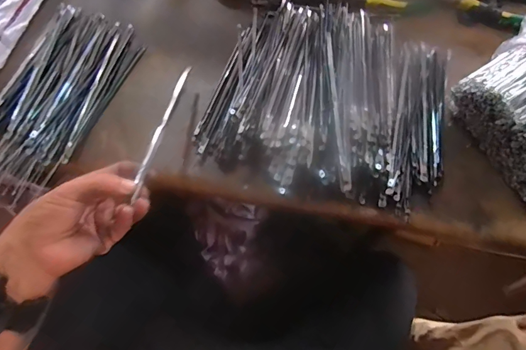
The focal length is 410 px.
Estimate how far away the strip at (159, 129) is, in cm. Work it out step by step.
Edge pixels: (187, 67), (129, 203)
Actual span ≈ 15.5 cm
Span in the image = √((187 − 129)² + (203 − 67)²) = 148 px
Distance from the camera = focal length × actual span ÷ span in the image = 410 × 15.5 ÷ 148 = 42.9 cm
